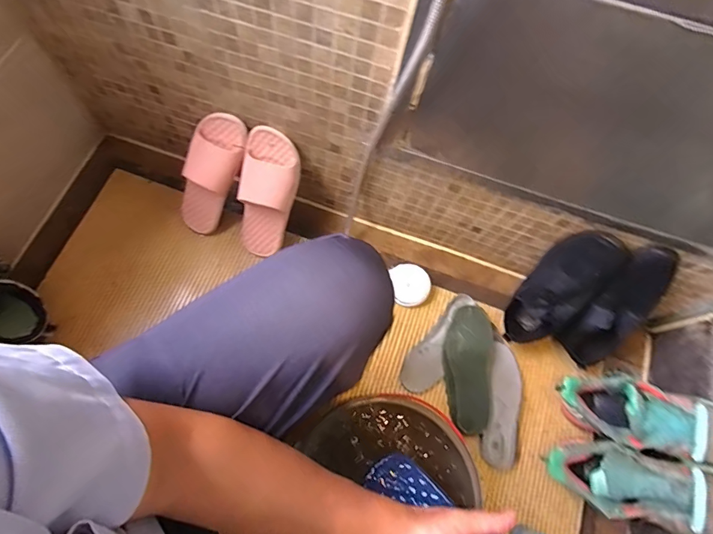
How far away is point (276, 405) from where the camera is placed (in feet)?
1.26

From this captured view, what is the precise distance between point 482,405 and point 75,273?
0.87 meters

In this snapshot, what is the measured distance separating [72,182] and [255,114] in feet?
1.77

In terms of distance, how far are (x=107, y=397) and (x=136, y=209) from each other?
722 mm

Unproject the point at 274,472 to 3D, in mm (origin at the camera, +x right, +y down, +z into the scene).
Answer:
(-71, 177, 350)

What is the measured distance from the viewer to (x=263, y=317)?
349 mm

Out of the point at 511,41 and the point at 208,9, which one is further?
the point at 208,9

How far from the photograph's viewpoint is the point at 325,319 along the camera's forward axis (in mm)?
351

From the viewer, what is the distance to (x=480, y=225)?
2.700ft

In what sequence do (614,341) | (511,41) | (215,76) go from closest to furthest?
(511,41) < (215,76) < (614,341)

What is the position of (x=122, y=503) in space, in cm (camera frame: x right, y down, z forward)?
(-14.7, 14.8, 24.7)

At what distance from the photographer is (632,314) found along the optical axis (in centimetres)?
78.3

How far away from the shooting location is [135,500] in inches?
10.15

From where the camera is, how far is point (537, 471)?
80.4 cm

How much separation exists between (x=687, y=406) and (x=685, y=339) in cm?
19.2

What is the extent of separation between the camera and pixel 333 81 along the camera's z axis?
0.59 metres

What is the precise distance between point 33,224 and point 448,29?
3.199ft

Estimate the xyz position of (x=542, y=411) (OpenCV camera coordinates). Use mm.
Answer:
(361, 284, 837)

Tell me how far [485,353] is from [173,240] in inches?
27.38

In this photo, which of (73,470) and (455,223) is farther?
(455,223)

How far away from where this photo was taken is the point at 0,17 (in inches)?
25.98

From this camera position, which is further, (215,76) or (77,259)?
(77,259)

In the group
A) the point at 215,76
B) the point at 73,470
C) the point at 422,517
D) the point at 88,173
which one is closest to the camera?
the point at 73,470
